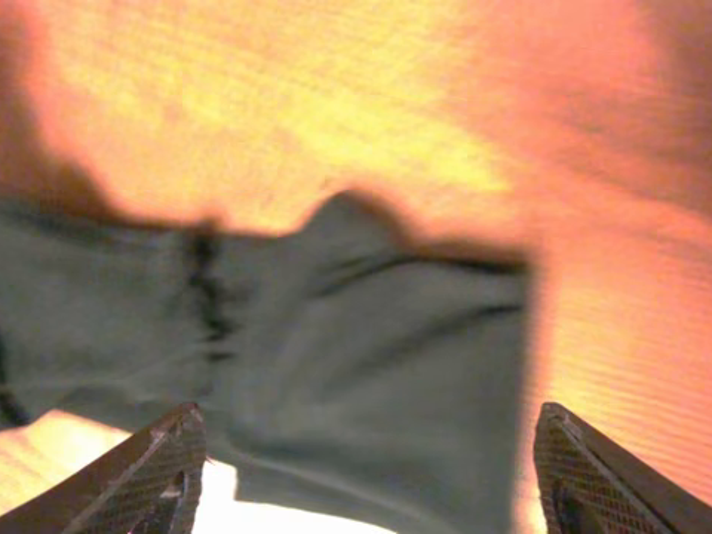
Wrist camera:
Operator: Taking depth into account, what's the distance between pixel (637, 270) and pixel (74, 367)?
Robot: 36.9 cm
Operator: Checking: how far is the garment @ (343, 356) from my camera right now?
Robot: 30.0 cm
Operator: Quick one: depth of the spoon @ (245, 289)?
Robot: spoon not found
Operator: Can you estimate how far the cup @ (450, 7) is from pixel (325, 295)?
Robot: no cup in view
